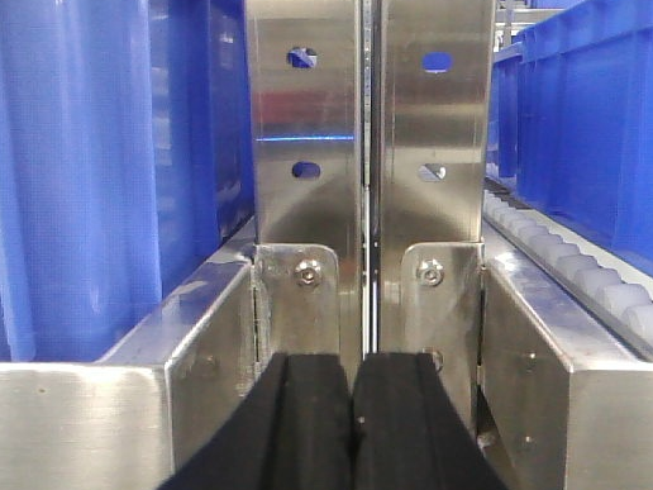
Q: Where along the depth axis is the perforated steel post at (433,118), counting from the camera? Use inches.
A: ~10.5 inches
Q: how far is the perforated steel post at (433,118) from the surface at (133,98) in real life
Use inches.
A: ~4.8 inches
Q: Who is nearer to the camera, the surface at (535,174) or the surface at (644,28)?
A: the surface at (644,28)
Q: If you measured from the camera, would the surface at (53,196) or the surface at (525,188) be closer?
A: the surface at (53,196)
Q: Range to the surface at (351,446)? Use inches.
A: ~3.4 inches
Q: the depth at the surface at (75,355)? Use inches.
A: ~8.8 inches
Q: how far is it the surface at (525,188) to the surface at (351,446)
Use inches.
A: ~21.9 inches
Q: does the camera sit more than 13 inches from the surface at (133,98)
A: no
